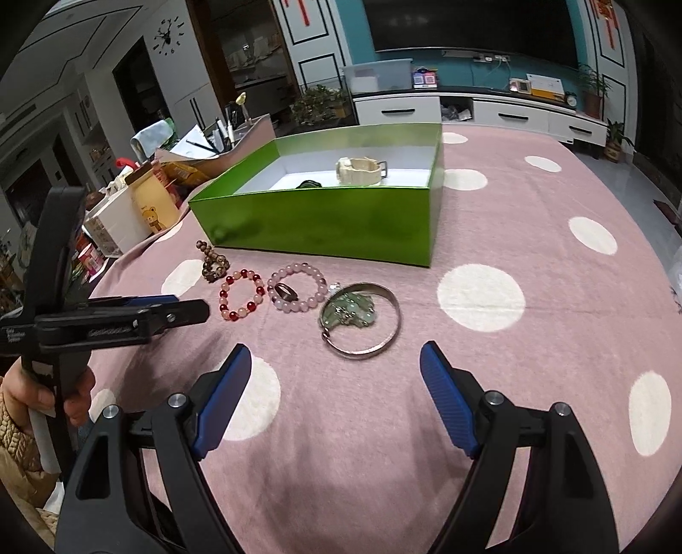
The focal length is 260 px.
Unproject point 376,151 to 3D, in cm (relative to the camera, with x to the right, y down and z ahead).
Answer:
(5.6, -18.2, 35.0)

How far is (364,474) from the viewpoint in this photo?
114mm

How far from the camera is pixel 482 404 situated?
6.7 centimetres

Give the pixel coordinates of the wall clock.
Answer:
(166, 37)

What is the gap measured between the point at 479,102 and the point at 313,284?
6.044ft

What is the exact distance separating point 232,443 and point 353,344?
0.364 feet

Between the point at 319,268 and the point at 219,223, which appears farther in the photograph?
the point at 219,223

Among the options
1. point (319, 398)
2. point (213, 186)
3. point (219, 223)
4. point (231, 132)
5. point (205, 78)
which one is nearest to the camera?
point (319, 398)

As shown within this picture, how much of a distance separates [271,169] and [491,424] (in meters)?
0.44

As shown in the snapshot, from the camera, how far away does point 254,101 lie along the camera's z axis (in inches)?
105.46

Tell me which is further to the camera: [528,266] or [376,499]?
[528,266]

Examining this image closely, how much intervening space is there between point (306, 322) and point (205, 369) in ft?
0.31

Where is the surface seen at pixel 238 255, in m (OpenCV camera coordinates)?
(-0.116, -0.025, 0.292)

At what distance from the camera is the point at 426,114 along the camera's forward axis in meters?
1.47

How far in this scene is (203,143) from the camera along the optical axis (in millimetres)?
507

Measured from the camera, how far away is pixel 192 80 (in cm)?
185.1

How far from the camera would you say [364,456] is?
4.82 inches

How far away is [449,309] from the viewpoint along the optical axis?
0.18 m
